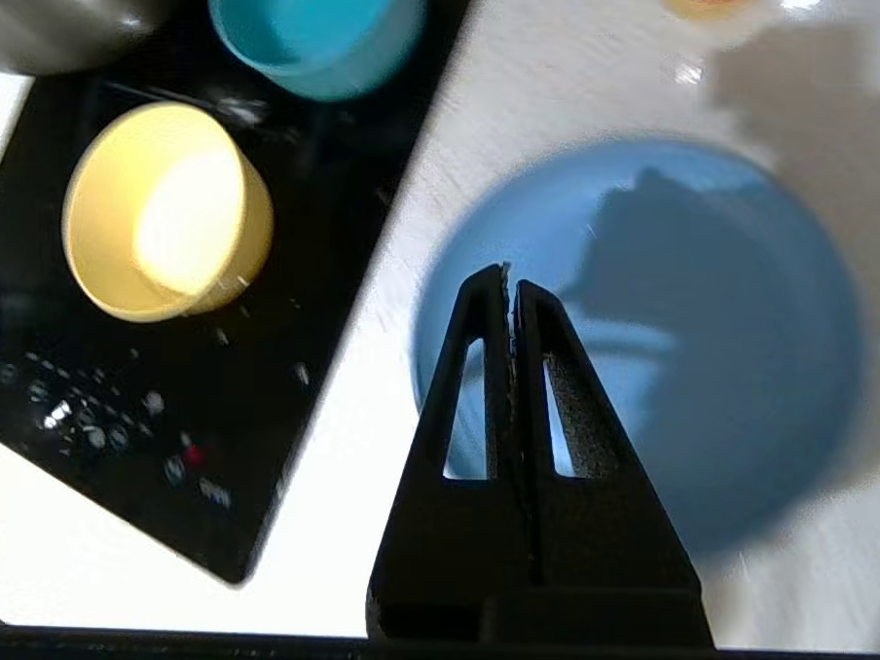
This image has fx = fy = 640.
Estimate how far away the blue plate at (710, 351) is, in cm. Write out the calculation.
True size ≈ 19.4 cm
Edges: (472, 211), (848, 433)
Apparent size = sqrt((848 - 472)^2 + (433 - 211)^2) = 437 px
Distance from the camera = focal length * true size / apparent size = 640 * 19.4 / 437 = 28.4 cm
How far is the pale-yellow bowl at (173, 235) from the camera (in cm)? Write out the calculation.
True size ≈ 12.1 cm
Edges: (98, 135), (225, 304)
Apparent size = sqrt((225 - 98)^2 + (304 - 135)^2) = 211 px
Distance from the camera = focal length * true size / apparent size = 640 * 12.1 / 211 = 36.7 cm
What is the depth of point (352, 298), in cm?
35.0
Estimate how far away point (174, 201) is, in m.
0.385
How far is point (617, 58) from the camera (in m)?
0.330
